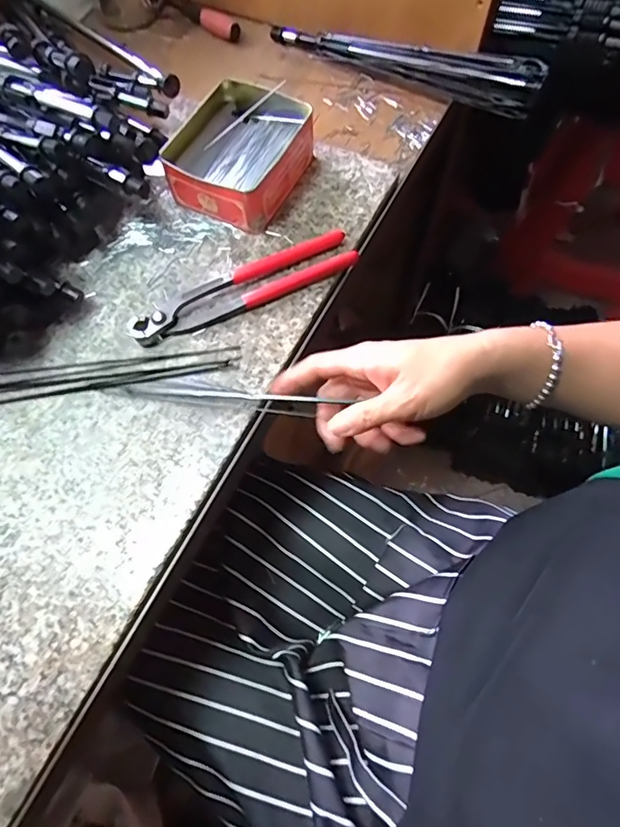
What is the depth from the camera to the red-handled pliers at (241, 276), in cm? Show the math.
Edge pixels: (128, 333), (341, 245)
Actual size parallel to the image plane ≈ 19.5 cm
Size in the image = √((341 - 128)² + (333 - 245)²) = 230 px
Focal length ≈ 490 px
Depth = focal length × actual size / size in the image = 490 × 19.5 / 230 = 41.5 cm
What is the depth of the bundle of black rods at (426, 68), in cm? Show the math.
Edge pixels: (272, 39), (546, 74)
Actual size parallel to the image plane ≈ 29.6 cm
Size in the image = √((546 - 272)² + (74 - 39)²) = 276 px
Depth = focal length × actual size / size in the image = 490 × 29.6 / 276 = 52.6 cm
